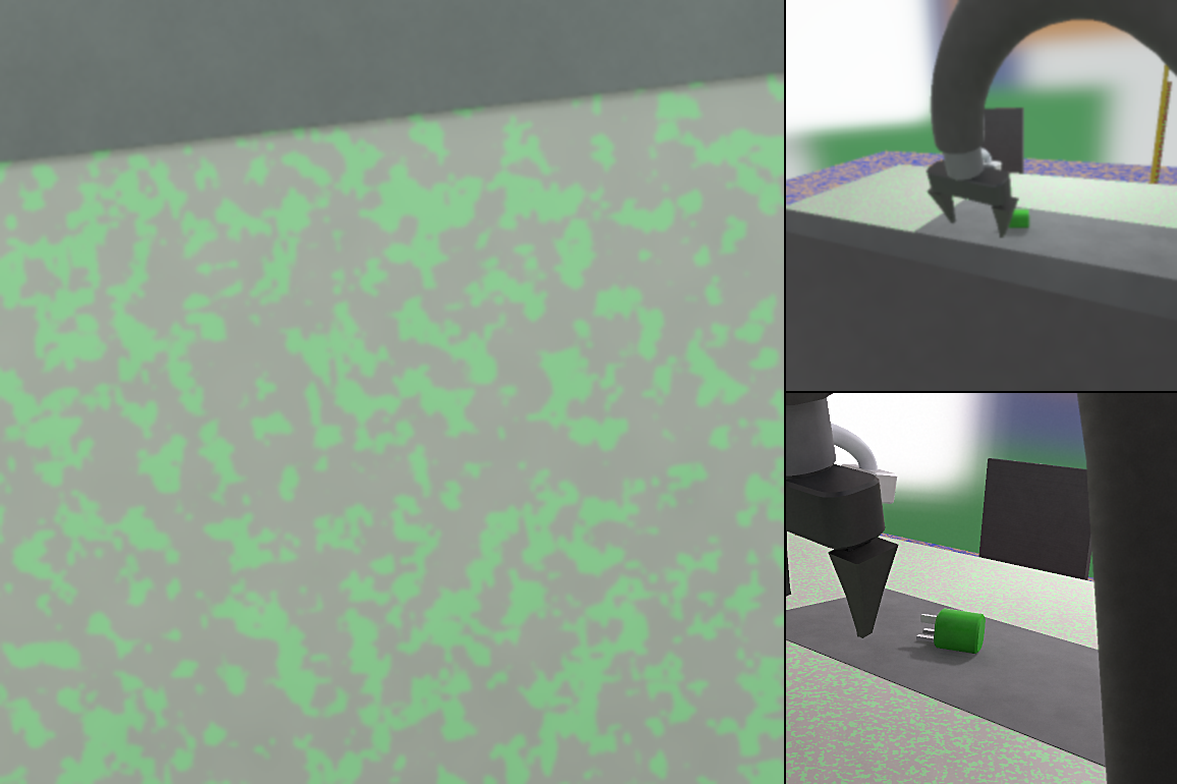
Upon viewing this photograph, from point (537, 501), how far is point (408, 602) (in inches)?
0.85

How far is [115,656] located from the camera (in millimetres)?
165

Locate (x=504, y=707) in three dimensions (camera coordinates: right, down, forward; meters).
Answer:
(0.015, 0.041, 0.157)

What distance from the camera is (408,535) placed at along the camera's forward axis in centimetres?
15.8

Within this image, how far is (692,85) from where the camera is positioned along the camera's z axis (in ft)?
0.490

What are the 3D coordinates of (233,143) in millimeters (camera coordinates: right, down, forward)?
(-21, -33, 159)

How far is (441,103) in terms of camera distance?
0.153 m

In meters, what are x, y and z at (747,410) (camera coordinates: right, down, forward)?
(0.046, 0.002, 0.150)

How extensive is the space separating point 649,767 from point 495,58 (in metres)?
0.094

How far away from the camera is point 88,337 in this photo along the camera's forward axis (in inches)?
6.41

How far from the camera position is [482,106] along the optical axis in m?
0.153

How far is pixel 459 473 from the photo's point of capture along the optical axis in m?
0.156

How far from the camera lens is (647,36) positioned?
14.9 centimetres

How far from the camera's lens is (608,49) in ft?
0.492
